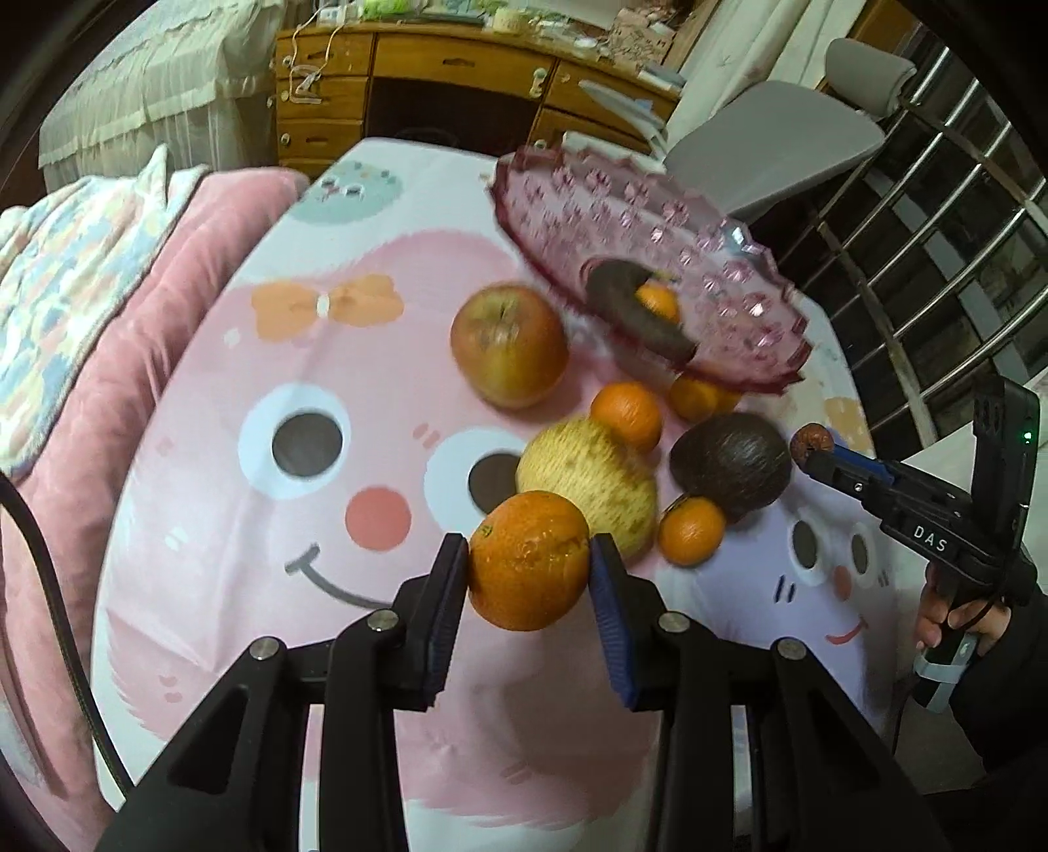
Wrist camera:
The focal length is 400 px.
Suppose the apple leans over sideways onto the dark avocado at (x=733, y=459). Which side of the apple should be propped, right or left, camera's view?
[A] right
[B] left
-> [A] right
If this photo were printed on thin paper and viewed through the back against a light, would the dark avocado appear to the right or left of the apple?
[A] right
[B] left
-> [B] left
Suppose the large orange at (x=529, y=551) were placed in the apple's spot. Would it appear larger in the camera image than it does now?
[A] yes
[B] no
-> [B] no
